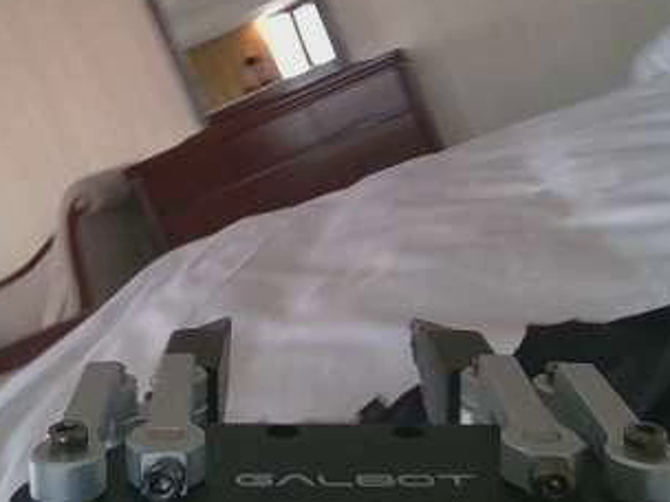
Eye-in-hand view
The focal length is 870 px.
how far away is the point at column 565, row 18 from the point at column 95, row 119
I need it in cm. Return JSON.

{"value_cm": 198}

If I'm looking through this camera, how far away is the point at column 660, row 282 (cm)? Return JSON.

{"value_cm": 52}

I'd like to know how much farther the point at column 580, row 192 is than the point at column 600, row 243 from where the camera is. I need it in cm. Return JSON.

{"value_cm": 15}

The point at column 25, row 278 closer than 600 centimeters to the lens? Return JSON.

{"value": true}

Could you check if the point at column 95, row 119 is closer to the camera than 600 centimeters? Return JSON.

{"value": true}

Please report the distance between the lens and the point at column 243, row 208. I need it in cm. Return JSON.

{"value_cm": 319}

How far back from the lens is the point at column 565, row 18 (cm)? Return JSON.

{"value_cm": 335}

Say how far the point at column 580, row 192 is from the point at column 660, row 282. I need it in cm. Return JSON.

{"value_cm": 27}

